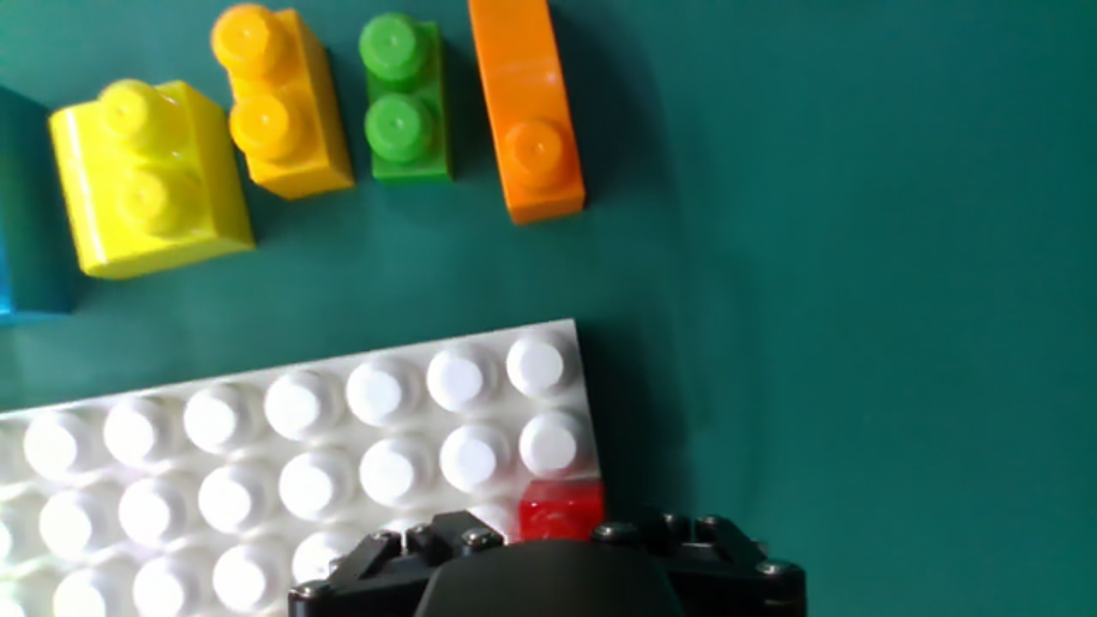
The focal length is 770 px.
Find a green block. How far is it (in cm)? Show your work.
Location: (401, 41)
Edge pixels: (368, 101), (444, 96)
Apparent span = √((444 − 368)² + (101 − 96)²) = 76 px
Physical span ≈ 3.1 cm
Depth = focal length × physical span / apparent span = 770 × 3.1 / 76 = 31.4 cm
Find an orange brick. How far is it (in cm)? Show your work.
Location: (508, 65)
Edge pixels: (488, 114), (566, 98)
Apparent span = √((566 − 488)² + (114 − 98)²) = 80 px
Physical span ≈ 3.0 cm
Depth = focal length × physical span / apparent span = 770 × 3.0 / 80 = 28.9 cm
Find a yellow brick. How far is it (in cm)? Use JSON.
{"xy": [143, 146], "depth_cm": 29.1}
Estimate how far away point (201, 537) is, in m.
0.307
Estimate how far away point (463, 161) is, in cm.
33.9
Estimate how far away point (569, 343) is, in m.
0.304
